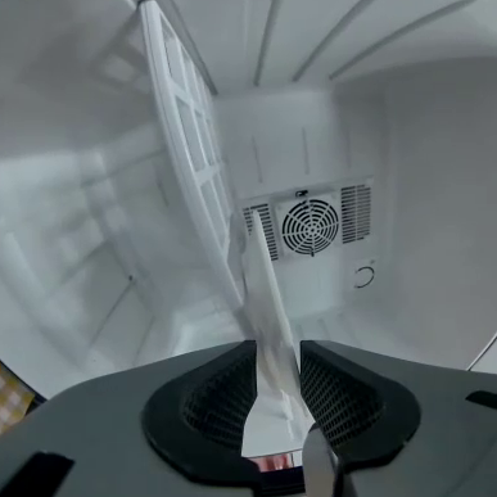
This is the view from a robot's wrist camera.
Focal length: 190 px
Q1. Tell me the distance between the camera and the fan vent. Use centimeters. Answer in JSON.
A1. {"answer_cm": 26.1}

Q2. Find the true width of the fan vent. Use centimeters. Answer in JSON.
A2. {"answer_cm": 8.3}

